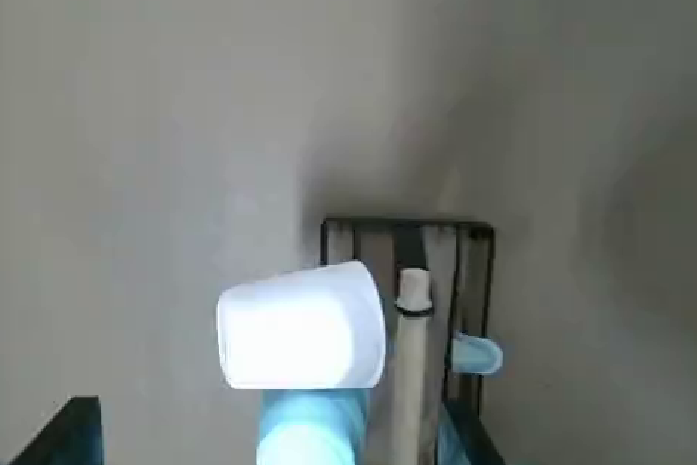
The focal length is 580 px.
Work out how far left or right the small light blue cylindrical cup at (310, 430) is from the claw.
Right: 0.9 centimetres
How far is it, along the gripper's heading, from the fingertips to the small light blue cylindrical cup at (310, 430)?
About 15.1 centimetres
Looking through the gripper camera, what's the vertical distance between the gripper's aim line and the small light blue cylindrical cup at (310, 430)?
Down: 8.5 centimetres
